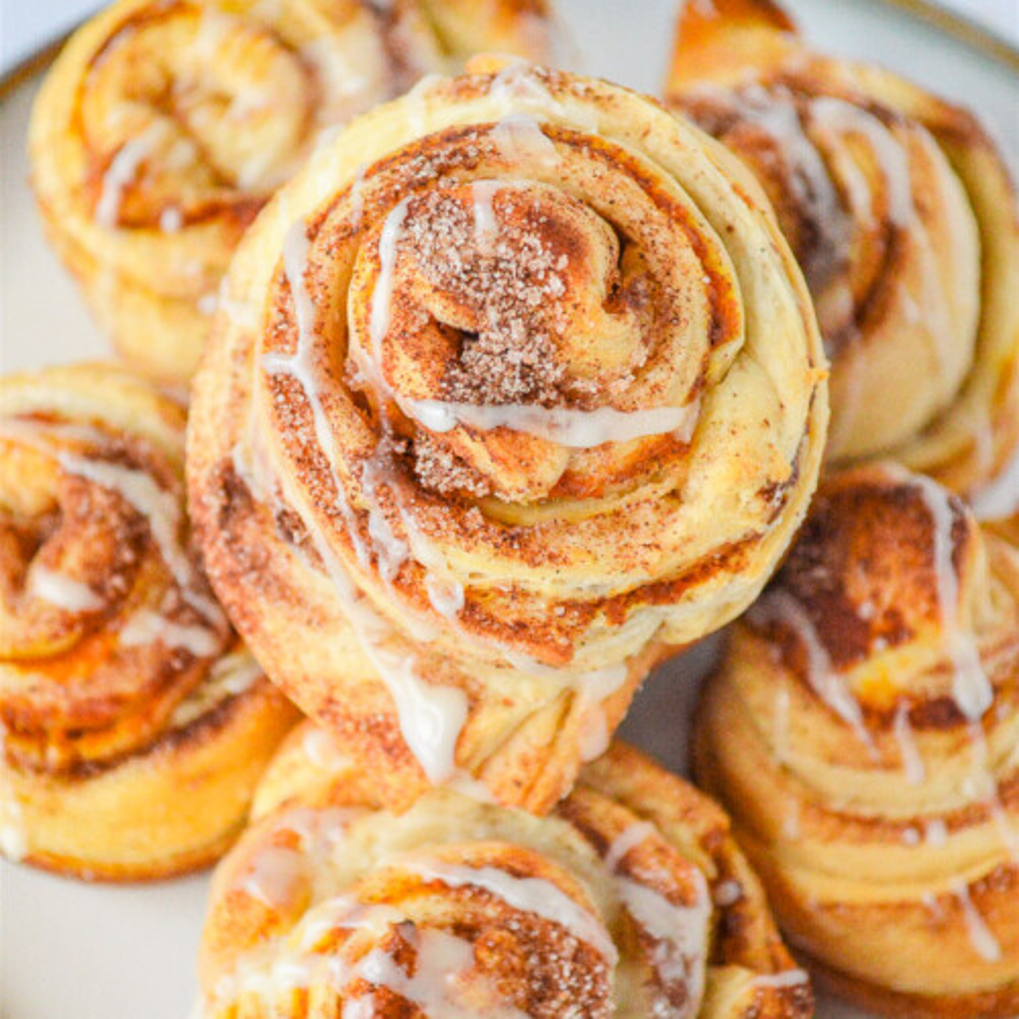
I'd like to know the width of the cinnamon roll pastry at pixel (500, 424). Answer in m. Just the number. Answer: 0.074
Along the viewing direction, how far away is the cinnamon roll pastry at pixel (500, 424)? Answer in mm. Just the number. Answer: 251
